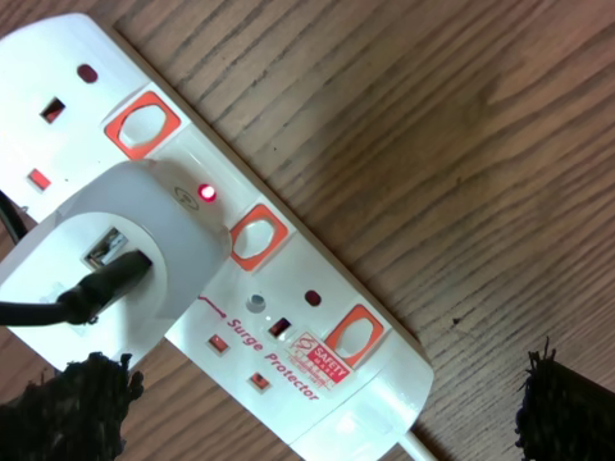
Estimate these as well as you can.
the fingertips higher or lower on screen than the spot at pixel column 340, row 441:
Higher
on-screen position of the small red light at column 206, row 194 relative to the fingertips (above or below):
Above
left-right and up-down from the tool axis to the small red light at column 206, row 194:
Left: 4.4 centimeters and up: 2.1 centimeters
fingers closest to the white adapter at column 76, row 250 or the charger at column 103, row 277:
The charger
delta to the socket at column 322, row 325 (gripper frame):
Left: 0.3 centimeters, down: 2.9 centimeters and forward: 5.7 centimeters
